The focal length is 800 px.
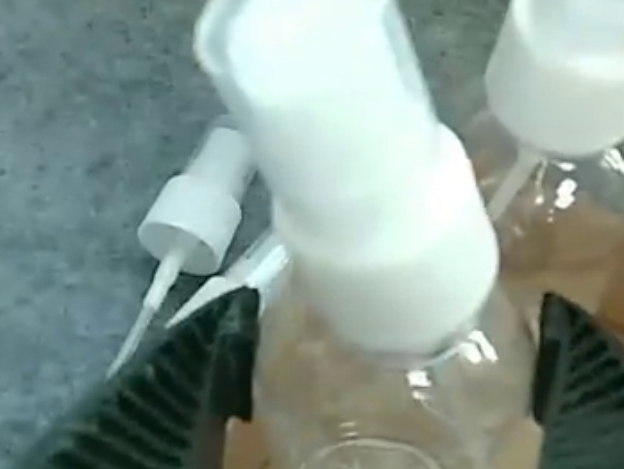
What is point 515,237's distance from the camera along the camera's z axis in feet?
0.434

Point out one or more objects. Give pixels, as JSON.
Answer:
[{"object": "clear bottle", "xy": [360, 267]}]

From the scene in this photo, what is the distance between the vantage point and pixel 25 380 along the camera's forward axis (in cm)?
20.6

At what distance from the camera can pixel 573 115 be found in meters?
0.105

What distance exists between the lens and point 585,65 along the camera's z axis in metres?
0.099

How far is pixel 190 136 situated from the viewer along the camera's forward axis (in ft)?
0.780

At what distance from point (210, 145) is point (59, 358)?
0.066 m

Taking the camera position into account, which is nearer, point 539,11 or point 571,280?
point 539,11

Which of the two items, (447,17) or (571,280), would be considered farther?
(447,17)

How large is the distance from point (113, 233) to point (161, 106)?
44 millimetres

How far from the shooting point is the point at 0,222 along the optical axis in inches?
8.93

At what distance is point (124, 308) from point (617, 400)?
14.3 centimetres

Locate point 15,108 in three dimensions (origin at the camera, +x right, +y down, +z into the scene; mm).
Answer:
(-89, -38, 245)

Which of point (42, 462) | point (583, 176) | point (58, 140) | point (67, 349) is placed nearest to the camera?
point (42, 462)

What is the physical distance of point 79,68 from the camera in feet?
0.824

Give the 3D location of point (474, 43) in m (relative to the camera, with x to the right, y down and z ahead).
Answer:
(0.052, -0.061, 0.251)

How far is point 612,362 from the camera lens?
0.108 meters
